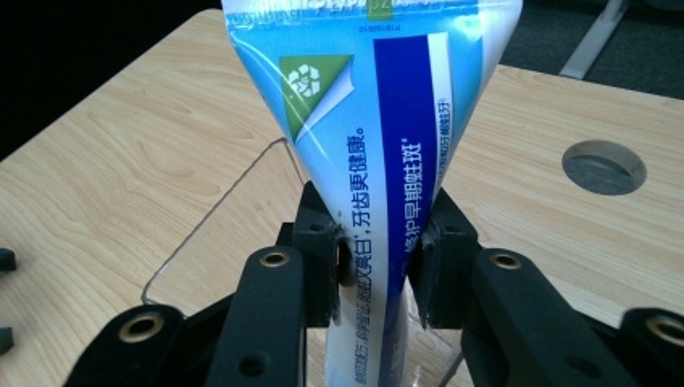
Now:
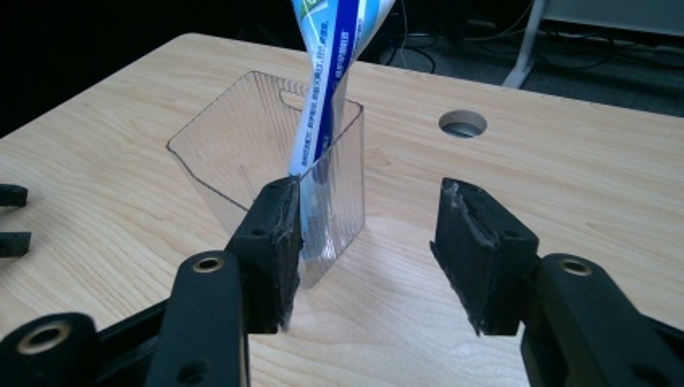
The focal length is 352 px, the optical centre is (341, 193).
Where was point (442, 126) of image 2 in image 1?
[564, 164]
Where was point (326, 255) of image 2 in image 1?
out of view
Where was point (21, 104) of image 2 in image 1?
[27, 109]
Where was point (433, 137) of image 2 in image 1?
[556, 192]
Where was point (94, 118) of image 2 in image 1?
[97, 137]
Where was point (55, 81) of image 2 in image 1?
[62, 78]
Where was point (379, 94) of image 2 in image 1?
hidden
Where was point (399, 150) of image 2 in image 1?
[503, 214]
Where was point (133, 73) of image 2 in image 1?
[143, 69]
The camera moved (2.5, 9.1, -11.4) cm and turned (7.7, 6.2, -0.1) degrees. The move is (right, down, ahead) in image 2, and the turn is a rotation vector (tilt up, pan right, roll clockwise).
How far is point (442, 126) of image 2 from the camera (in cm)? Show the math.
In image 1: (564, 164)
Lens distortion: small
Without the rotation = (564, 164) rotated by (-7.7, -6.2, 0.1) degrees = (514, 212)
Parallax in y = 212 - 126 = 86 px
Pixels from centre = 212 - 193 = 19 px
Depth = (focal length * move down - pixels from centre * move ahead) / parallax = (352 * 9.1 - 19 * (-11.4)) / 86 = (3203.2 - (-216.6)) / 86 = 3419.8 / 86 = 39.8 cm
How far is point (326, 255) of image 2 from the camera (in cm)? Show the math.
In image 1: out of view, so can't triangulate
Depth ≈ 26.4 cm
